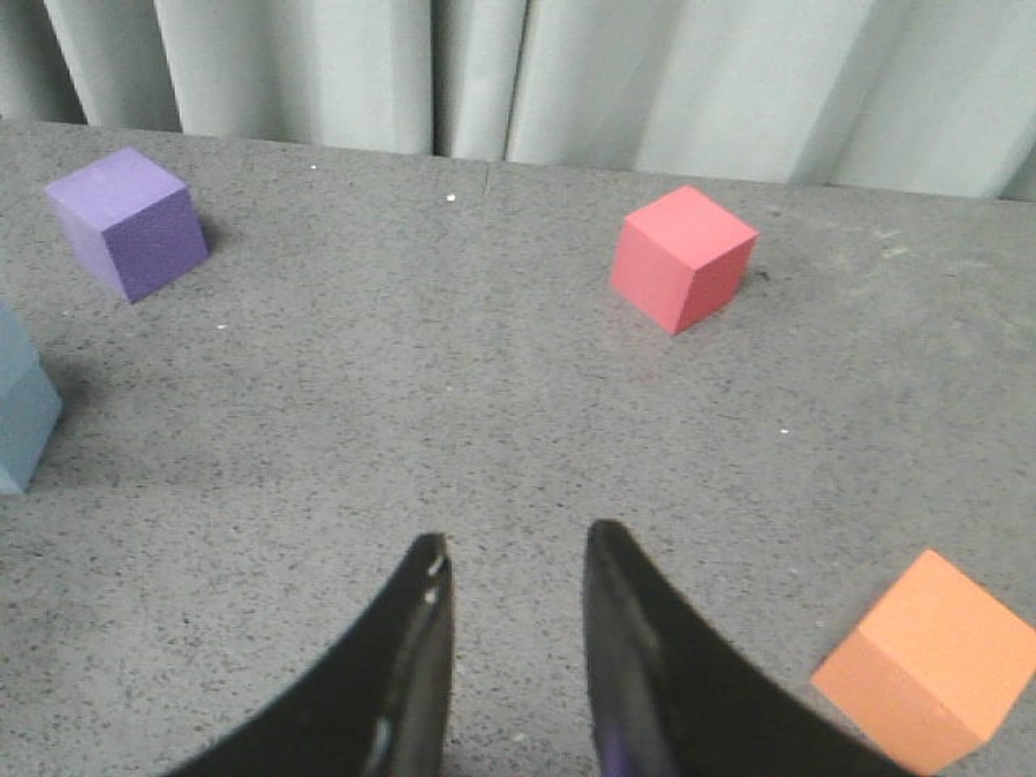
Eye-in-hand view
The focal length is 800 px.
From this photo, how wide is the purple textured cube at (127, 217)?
About 8.0 centimeters.

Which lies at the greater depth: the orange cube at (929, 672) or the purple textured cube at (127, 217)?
The purple textured cube.

